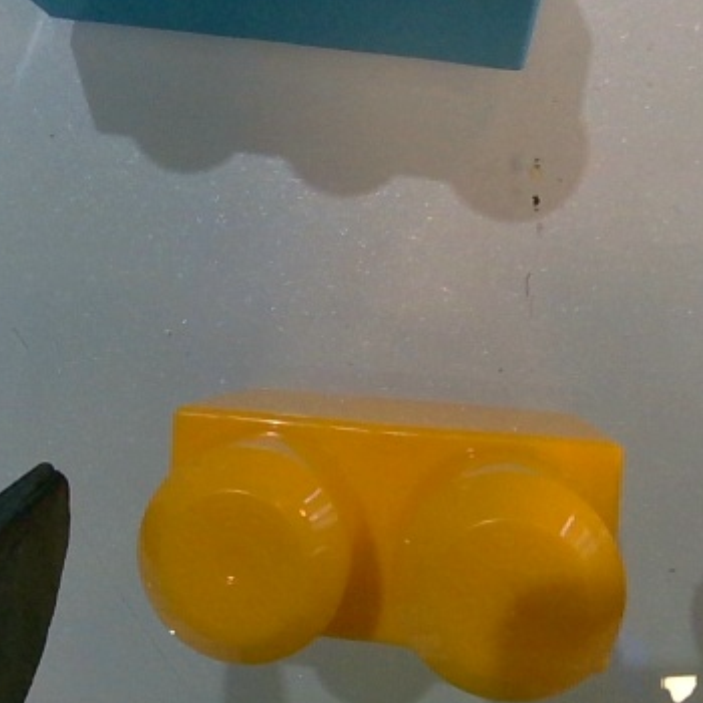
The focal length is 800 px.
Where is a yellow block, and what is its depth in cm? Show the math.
Position in the image: (434, 529)
Edge pixels: (143, 520), (621, 565)
Apparent size = √((621 - 143)² + (565 - 520)²) = 480 px
Actual size ≈ 5.4 cm
Depth = focal length × actual size / apparent size = 800 × 5.4 / 480 = 9.0 cm
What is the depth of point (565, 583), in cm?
8.6
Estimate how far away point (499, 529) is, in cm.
8.8
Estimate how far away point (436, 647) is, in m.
0.09
